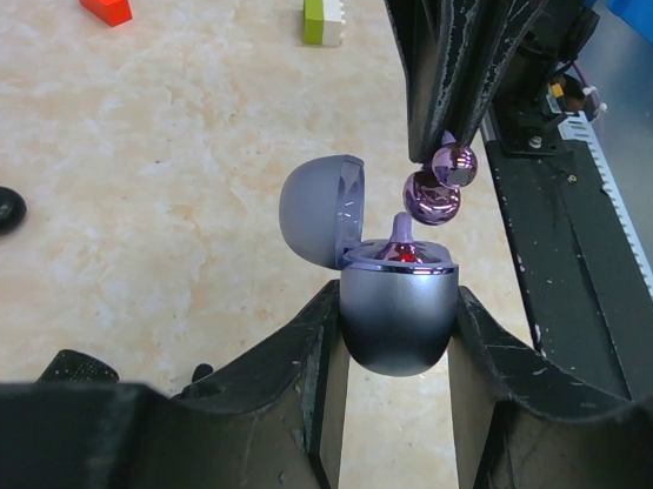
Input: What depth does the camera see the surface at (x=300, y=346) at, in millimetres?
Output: 98 mm
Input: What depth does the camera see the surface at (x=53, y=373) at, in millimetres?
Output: 320 mm
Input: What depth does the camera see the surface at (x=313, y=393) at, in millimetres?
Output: 97 mm
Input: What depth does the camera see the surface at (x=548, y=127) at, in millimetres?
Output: 487 mm
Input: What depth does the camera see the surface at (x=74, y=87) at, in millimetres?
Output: 494 mm
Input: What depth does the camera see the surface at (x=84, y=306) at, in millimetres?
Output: 379 mm
